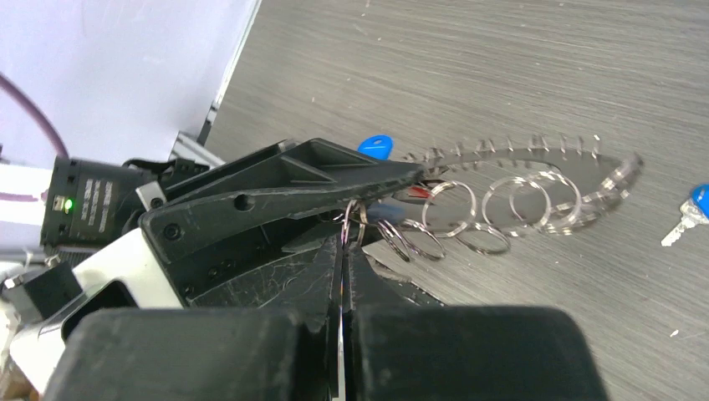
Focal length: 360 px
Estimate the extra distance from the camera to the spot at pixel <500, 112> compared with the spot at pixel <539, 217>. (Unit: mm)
310 mm

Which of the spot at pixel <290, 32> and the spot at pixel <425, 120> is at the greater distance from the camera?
the spot at pixel <290, 32>

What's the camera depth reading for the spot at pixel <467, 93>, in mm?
457 mm

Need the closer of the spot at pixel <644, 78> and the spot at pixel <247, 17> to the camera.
the spot at pixel <644, 78>

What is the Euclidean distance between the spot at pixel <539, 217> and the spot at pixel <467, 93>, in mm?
372 mm

